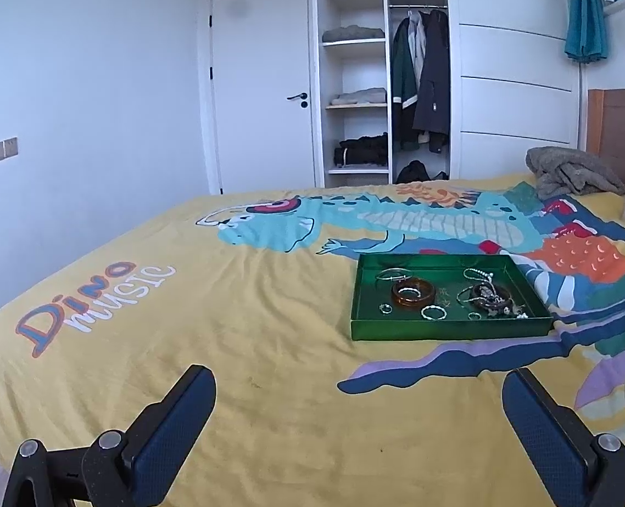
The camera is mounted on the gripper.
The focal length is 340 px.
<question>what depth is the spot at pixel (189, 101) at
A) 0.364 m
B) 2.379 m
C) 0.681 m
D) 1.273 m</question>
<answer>B</answer>
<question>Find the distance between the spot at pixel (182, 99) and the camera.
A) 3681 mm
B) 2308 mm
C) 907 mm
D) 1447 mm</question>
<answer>B</answer>
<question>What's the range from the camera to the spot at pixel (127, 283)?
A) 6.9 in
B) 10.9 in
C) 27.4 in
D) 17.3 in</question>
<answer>C</answer>
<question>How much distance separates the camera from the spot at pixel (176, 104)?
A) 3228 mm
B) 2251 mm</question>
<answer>B</answer>
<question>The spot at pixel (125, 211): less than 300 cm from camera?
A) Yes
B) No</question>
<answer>A</answer>
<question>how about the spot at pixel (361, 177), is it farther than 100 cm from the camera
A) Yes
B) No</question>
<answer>A</answer>
